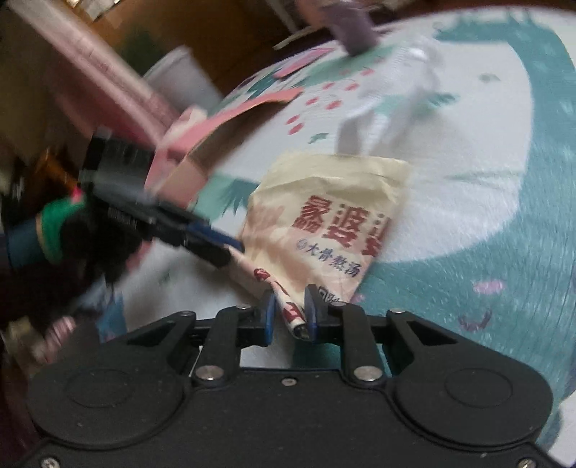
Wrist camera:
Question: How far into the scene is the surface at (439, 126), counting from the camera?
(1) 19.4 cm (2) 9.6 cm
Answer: (1)

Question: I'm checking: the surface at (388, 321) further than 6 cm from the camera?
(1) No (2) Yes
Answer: (2)

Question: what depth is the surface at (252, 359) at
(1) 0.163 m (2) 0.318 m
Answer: (1)

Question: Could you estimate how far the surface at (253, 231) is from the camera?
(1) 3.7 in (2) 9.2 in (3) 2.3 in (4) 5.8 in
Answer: (2)

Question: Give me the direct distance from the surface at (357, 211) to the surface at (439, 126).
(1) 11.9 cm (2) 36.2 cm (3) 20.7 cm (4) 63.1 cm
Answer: (1)

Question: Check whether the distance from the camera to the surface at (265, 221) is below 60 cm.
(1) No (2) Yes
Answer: (2)

